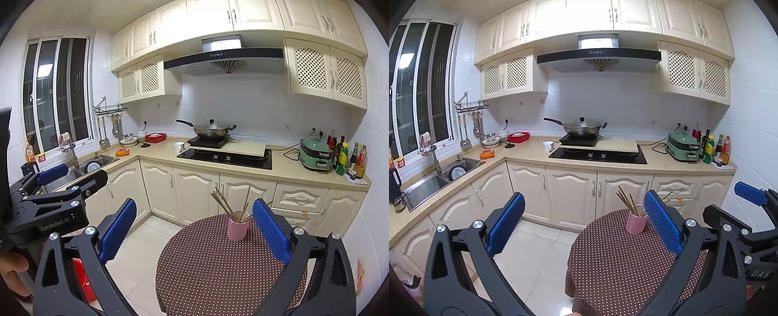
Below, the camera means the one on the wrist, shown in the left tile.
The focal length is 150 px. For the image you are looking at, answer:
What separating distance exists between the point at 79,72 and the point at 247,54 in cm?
174.1

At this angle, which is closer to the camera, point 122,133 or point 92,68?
point 92,68

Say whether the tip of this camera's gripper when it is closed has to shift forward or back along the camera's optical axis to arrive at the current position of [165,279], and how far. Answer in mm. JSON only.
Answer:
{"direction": "forward", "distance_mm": 247}

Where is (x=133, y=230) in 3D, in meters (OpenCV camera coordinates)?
(-0.652, 0.776, 1.382)

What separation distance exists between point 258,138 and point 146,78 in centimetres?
127.5

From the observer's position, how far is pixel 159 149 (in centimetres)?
146.6

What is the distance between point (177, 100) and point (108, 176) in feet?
3.58

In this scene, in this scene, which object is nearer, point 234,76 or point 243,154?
point 243,154

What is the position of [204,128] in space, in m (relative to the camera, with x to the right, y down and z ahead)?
(0.084, -0.261, 1.262)

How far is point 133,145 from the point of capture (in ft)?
5.51

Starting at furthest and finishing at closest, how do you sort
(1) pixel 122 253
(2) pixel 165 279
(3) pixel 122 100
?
1. (3) pixel 122 100
2. (1) pixel 122 253
3. (2) pixel 165 279

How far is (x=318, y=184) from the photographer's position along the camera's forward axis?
0.70 m

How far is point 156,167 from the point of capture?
4.291 ft

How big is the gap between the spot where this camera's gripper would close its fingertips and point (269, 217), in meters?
0.07

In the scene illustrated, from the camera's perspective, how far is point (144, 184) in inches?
58.31

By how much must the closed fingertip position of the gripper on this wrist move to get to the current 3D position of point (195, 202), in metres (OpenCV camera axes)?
(0.010, 0.341, 1.106)

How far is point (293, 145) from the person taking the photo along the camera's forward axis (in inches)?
46.85

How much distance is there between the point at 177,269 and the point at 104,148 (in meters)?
1.58

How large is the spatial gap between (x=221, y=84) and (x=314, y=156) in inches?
41.74

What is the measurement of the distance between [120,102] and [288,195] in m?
1.98

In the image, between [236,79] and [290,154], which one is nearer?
[290,154]

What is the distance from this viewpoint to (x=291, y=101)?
1.07m

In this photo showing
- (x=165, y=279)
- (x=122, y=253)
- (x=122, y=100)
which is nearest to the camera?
(x=165, y=279)

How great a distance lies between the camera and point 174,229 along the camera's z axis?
4.726 feet

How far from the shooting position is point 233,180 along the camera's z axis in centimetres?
99.4

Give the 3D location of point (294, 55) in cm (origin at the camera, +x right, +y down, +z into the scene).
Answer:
(71.2, -73.0, 69.4)

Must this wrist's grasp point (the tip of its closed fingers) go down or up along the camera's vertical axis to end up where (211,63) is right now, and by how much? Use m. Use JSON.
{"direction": "up", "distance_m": 0.746}
